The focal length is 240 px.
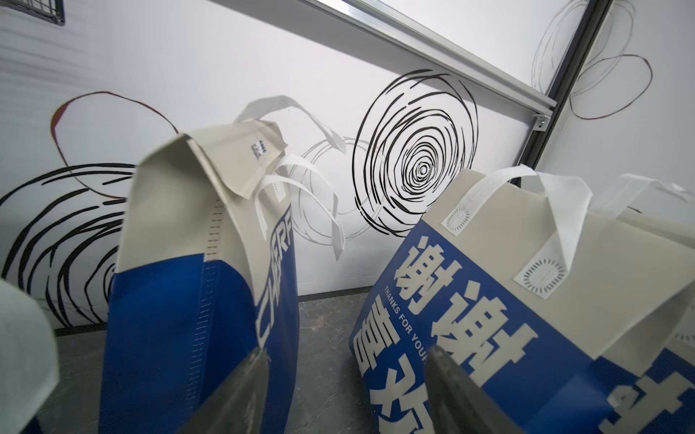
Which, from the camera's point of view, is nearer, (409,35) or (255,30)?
(255,30)

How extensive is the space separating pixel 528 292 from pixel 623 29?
66.5 cm

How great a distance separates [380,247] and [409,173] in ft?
0.520

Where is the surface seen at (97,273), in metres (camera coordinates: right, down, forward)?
(-0.323, 0.066, 0.315)

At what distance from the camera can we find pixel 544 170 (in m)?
0.600

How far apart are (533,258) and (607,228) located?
4.6 cm

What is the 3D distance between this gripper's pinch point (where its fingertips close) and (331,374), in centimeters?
26.0

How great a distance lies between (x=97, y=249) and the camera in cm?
30.8

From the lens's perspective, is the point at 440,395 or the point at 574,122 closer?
the point at 440,395

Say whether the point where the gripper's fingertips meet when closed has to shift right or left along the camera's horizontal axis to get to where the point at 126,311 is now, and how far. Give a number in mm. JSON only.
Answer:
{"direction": "left", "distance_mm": 97}

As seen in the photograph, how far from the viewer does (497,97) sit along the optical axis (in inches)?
20.45

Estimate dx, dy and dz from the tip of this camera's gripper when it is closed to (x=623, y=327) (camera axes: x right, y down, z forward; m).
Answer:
(0.153, 0.005, 0.037)

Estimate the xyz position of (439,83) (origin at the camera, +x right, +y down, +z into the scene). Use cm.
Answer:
(17.2, -23.3, 44.4)

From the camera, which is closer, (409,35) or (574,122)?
(409,35)

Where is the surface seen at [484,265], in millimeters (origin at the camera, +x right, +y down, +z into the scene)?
(123, 38, 215)

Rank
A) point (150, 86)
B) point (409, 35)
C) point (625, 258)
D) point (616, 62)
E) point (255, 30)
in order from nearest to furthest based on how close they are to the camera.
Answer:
point (625, 258) < point (150, 86) < point (255, 30) < point (409, 35) < point (616, 62)

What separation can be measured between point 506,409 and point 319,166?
0.351 metres

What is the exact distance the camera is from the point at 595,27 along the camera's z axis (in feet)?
1.676

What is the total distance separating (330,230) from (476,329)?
0.999 ft

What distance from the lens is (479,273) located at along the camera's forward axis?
8.46 inches

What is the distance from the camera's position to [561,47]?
531 mm

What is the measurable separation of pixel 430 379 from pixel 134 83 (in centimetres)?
37.8

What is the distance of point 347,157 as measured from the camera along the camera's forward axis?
1.384 ft

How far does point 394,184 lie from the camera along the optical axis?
491 millimetres

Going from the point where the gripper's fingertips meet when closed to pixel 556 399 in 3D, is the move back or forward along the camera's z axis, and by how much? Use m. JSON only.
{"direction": "forward", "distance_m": 0.048}

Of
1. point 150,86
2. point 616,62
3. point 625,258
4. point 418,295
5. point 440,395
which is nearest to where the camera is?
point 440,395

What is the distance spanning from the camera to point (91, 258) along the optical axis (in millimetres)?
307
